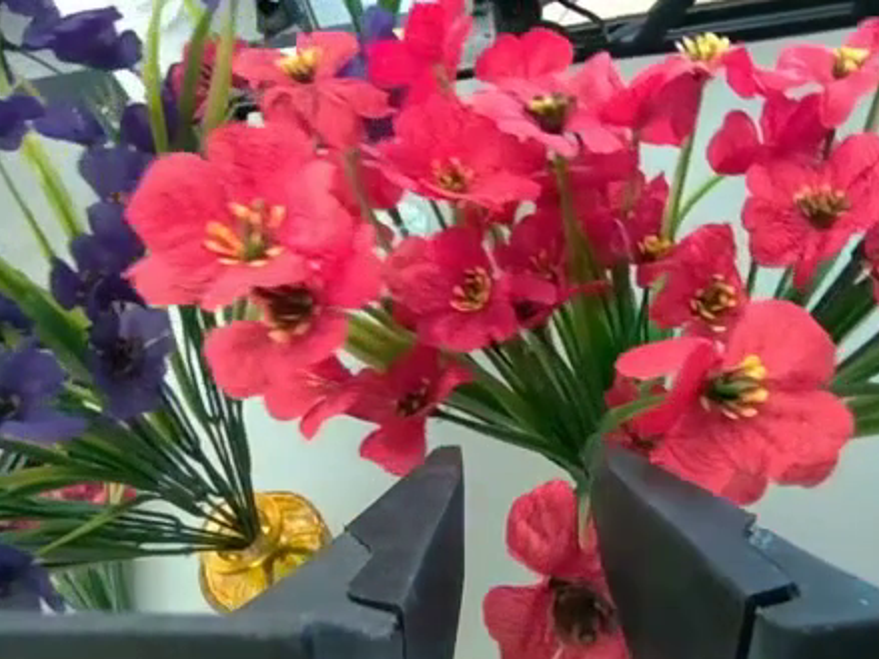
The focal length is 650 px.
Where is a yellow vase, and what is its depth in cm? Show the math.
Pixel: (261, 551)
Endpoints: (201, 591), (312, 502)
Size in pixels = √((312 - 201)² + (591 - 502)²) = 142 px
Actual size ≈ 7.4 cm
Distance from the camera = focal length × actual size / size in pixels = 650 × 7.4 / 142 = 33.9 cm
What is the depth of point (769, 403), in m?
0.104
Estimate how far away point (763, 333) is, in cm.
10.8
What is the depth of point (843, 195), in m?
0.141
